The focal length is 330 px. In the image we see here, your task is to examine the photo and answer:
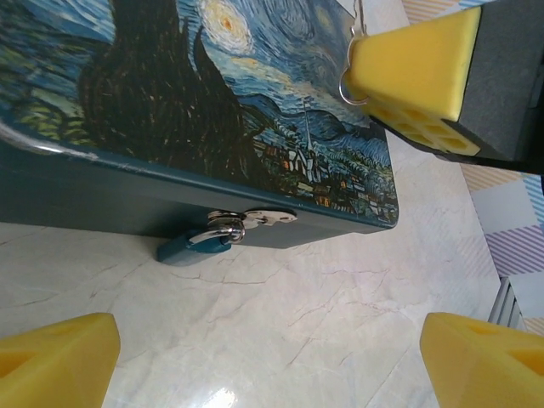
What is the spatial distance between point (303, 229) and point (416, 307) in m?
0.239

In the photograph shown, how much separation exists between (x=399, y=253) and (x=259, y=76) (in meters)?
0.272

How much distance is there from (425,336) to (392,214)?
8.3 centimetres

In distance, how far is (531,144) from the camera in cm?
12.7

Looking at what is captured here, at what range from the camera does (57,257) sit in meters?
0.125

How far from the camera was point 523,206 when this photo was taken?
614mm

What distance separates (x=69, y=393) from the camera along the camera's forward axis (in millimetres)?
72

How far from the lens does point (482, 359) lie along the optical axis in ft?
0.225

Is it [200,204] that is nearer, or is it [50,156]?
[50,156]

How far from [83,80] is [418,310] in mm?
349

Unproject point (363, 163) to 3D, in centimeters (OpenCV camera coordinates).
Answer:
(4.6, -2.0, 15.9)

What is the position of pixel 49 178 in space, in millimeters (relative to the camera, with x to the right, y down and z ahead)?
(-50, -6, 75)

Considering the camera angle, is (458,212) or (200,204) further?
(458,212)

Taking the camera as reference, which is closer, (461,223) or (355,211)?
(355,211)

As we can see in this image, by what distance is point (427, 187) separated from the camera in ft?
1.457

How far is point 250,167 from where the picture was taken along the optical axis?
4.06 inches

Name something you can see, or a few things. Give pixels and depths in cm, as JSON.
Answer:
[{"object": "box", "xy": [213, 102], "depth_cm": 9.9}]

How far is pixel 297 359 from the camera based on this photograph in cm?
19.9
